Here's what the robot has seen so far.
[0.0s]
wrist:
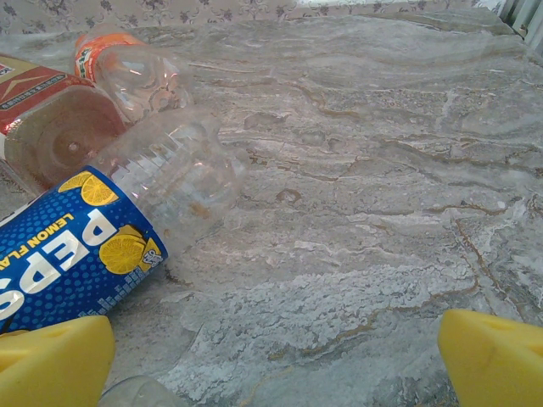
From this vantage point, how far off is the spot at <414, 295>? About 15.9 centimeters from the camera.
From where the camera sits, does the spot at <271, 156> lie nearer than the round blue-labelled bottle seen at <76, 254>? no
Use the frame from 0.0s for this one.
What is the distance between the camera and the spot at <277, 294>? The depth is 16.3 centimeters.
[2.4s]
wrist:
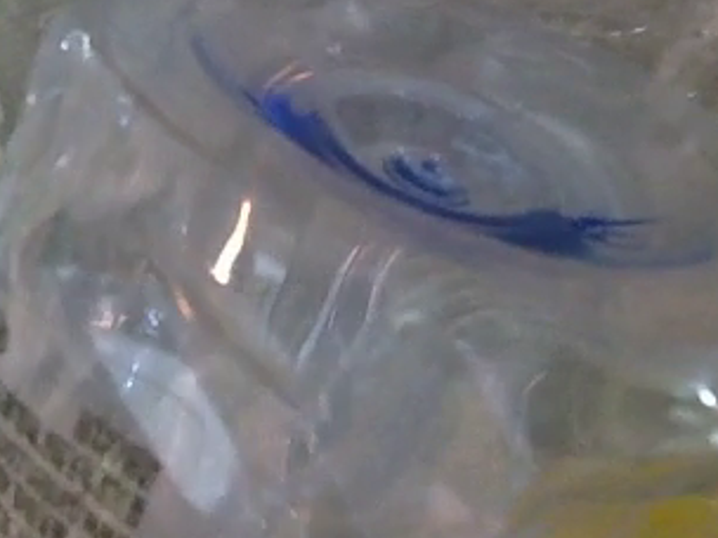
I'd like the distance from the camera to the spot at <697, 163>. Roughly 8.4 centimeters.
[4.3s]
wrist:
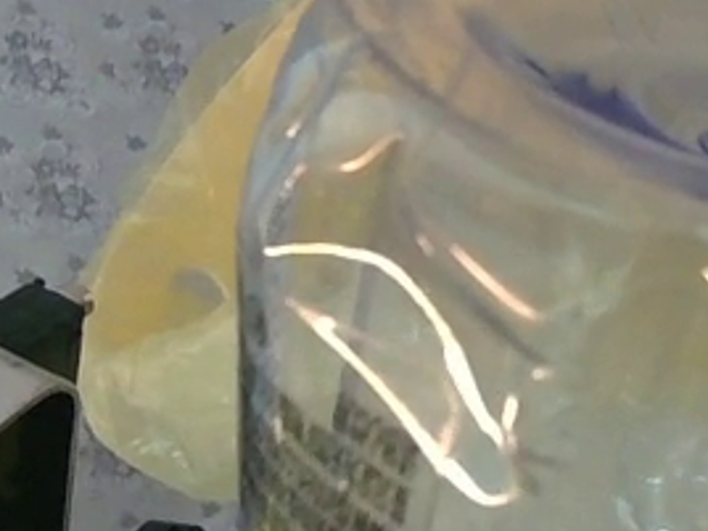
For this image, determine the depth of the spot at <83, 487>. That's 72.6 centimeters.
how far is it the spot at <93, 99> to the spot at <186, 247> roughly 32.6 centimeters
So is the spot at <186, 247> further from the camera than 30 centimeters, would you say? yes
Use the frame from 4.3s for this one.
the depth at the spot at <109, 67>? About 74.9 centimeters.
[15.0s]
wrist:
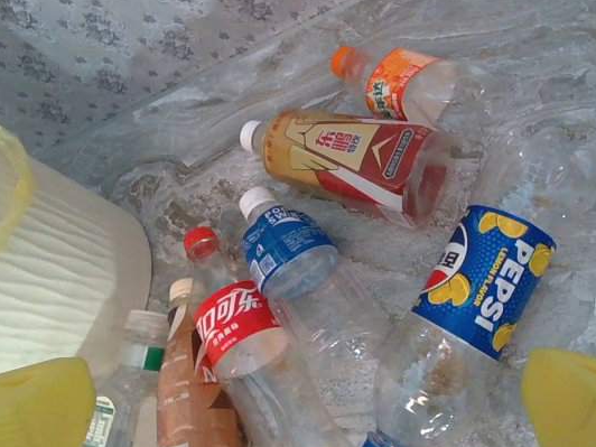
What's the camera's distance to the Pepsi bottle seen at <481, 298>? 24.3 centimeters.
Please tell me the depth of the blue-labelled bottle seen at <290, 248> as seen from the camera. The blue-labelled bottle seen at <290, 248> sits about 31.5 centimeters away.
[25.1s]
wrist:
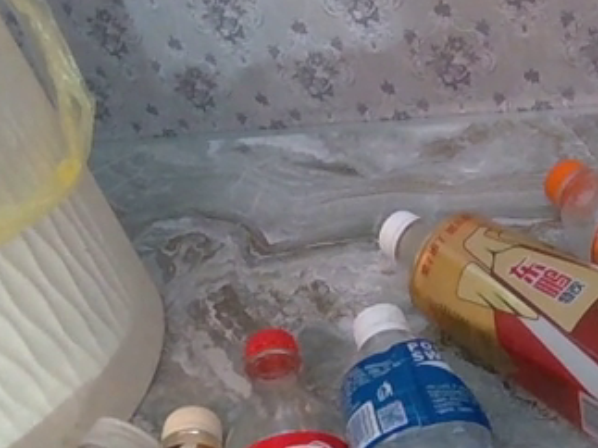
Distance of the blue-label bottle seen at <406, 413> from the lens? I'd say 31.8 centimeters.
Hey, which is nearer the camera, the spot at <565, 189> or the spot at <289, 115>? The spot at <565, 189>.
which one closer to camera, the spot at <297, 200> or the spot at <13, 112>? Should be the spot at <13, 112>.
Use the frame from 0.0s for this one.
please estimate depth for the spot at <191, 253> Its depth is about 18.1 centimeters.
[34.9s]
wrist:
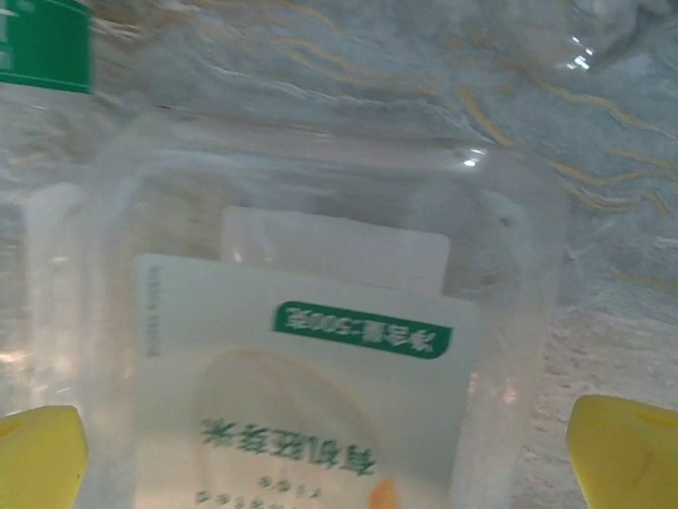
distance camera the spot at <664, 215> 12.5 centimeters or so.
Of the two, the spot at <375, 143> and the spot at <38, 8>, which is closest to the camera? the spot at <38, 8>
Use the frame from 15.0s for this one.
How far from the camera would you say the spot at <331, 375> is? About 32.4 centimeters.
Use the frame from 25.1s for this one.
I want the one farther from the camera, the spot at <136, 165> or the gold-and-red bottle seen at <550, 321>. The spot at <136, 165> is farther.
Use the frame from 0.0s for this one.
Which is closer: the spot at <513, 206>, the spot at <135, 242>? I'd say the spot at <135, 242>.
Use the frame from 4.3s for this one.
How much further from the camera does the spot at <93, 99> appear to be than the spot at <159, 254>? By about 29.6 centimeters.
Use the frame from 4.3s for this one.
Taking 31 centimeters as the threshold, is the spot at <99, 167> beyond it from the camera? yes
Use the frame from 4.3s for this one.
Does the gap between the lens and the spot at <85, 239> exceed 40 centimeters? yes
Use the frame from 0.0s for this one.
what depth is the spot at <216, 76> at It's about 29.7 centimeters away.
